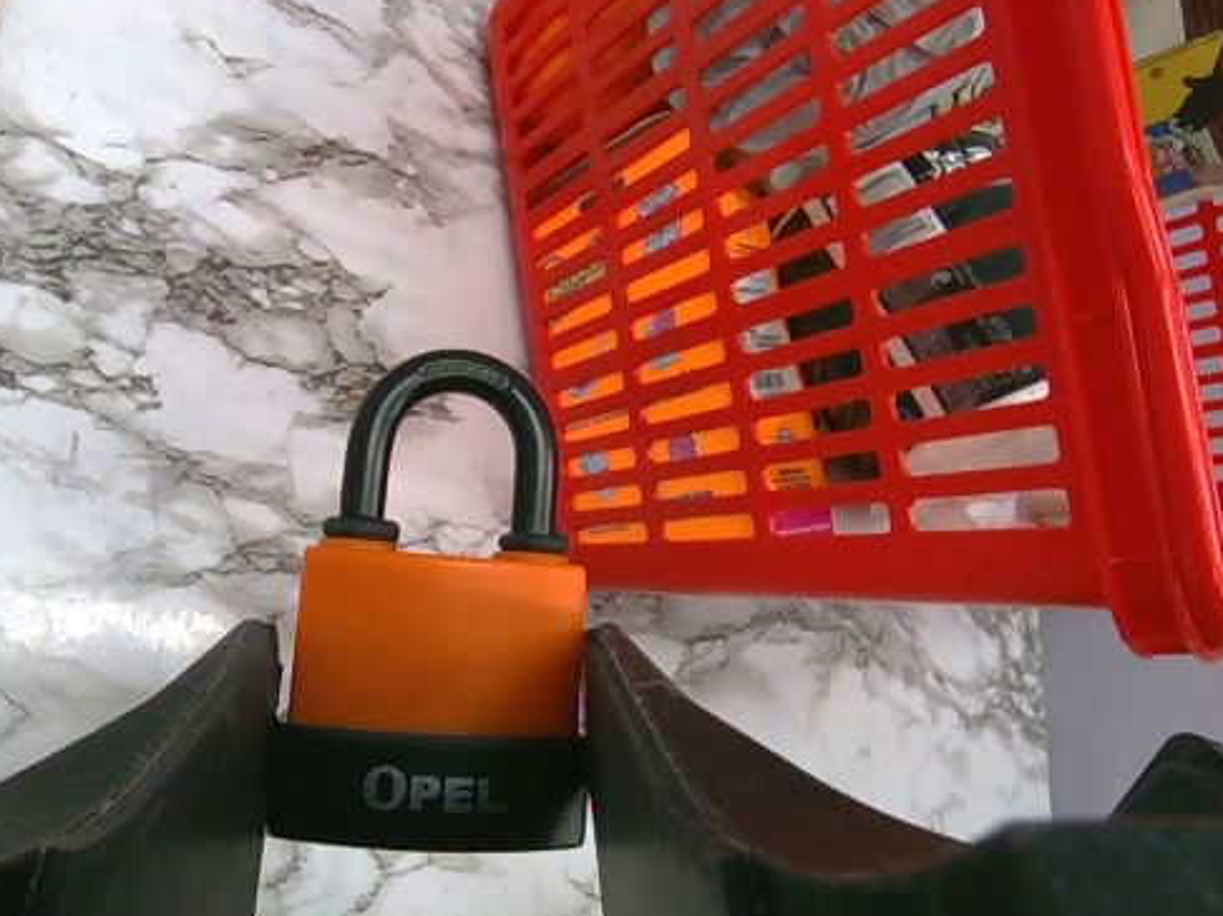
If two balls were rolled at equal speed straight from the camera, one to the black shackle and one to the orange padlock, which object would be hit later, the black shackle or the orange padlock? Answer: the black shackle
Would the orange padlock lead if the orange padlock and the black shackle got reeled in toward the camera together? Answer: yes
